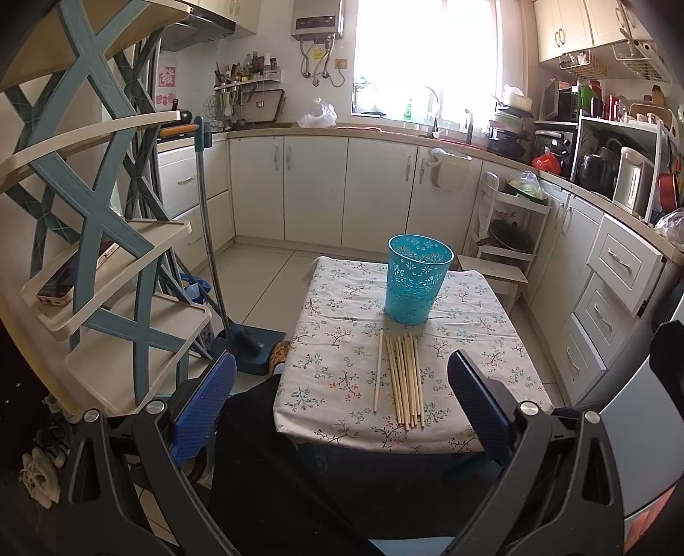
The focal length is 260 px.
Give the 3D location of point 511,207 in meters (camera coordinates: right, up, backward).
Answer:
(0.962, 0.395, -1.211)

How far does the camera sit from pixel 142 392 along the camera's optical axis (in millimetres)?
257

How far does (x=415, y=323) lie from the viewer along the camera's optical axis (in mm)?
548

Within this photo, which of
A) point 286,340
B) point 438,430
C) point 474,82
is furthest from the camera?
point 474,82

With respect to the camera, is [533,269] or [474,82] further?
[474,82]

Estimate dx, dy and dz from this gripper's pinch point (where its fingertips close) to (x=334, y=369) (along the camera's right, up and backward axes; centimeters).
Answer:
(-0.9, -12.2, -30.3)

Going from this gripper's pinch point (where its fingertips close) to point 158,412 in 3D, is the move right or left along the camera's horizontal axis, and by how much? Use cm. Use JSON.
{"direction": "left", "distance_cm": 5.6}

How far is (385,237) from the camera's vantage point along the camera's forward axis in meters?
1.536

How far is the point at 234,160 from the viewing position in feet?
4.687

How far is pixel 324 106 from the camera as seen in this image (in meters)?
1.382

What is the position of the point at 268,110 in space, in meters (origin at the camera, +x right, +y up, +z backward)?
(-0.519, 1.215, -1.588)

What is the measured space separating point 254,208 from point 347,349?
1372 mm

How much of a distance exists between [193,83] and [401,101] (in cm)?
158.8

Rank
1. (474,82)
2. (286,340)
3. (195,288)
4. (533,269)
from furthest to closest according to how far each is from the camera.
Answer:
1. (474,82)
2. (533,269)
3. (286,340)
4. (195,288)

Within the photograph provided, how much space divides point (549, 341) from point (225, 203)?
199.3 cm

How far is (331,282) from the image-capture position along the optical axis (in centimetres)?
66.3

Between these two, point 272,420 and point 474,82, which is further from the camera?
point 474,82

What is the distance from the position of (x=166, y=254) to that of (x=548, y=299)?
5.034 feet

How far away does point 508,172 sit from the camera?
3.787 feet

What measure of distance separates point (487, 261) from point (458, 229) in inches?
11.28

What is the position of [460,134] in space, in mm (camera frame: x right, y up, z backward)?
(855, 1020, -1536)

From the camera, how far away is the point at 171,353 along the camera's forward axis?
1.103 feet

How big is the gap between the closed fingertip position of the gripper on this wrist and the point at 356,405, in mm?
292

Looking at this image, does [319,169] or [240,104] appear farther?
[240,104]

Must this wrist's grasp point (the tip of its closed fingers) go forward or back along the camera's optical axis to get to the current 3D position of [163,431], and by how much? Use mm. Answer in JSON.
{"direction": "back", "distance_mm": 75}

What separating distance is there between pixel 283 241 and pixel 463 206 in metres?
1.133

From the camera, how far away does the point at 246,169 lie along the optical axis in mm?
1450
